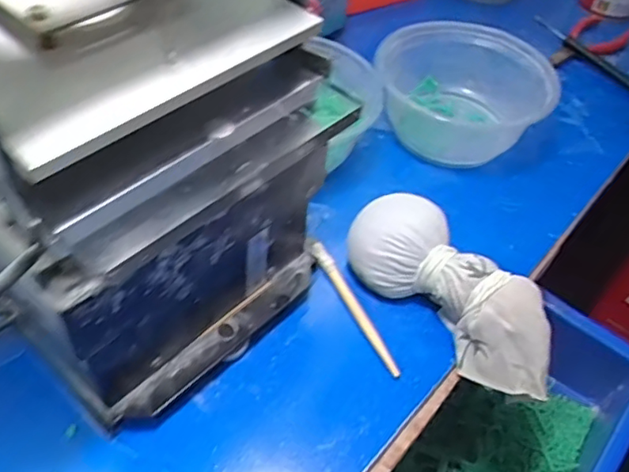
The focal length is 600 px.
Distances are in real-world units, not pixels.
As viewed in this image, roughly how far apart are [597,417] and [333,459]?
272 mm

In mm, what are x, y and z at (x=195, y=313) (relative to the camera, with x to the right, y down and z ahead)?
(-63, 41, 316)

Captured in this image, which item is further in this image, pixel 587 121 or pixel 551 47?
pixel 551 47

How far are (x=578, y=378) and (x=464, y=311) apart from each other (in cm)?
20.3

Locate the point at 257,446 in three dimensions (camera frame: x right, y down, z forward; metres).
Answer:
(-0.030, 0.110, 0.313)

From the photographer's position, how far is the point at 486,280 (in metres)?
0.345

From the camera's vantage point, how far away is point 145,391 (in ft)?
1.018

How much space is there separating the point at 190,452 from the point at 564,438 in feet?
1.016

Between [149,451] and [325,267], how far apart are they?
0.152m

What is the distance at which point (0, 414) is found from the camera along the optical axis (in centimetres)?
31.0

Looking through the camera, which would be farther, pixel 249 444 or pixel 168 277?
pixel 249 444

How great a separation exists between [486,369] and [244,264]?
15.1cm

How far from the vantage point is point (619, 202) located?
24.64 inches

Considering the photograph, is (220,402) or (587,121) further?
(587,121)

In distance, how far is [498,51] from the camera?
0.491 m

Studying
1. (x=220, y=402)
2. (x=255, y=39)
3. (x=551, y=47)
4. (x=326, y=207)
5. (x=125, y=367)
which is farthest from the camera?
(x=551, y=47)

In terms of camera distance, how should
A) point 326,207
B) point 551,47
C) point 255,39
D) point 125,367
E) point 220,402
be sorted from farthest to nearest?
point 551,47, point 326,207, point 220,402, point 125,367, point 255,39

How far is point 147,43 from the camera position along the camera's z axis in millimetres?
216

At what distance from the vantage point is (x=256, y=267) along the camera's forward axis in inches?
13.35

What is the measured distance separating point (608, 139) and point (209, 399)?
39.2 centimetres

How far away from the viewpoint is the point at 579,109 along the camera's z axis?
20.34 inches

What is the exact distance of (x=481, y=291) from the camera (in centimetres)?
34.1

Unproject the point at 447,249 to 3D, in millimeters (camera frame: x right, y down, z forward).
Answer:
(80, 8, 360)
